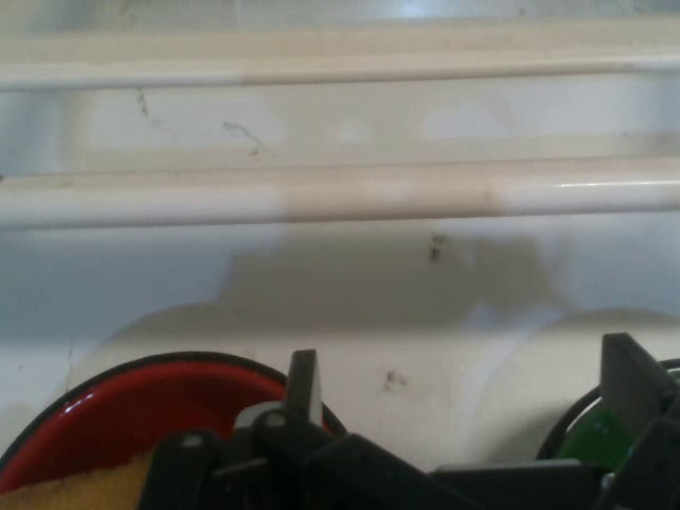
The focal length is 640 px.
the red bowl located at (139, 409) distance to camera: 25.7 cm
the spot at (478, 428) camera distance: 29.9 cm
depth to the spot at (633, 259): 32.9 cm
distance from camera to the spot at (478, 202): 21.3 cm
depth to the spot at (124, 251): 33.6 cm
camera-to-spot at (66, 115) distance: 36.8 cm
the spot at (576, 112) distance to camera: 36.4 cm
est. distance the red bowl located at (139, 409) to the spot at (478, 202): 15.5 cm
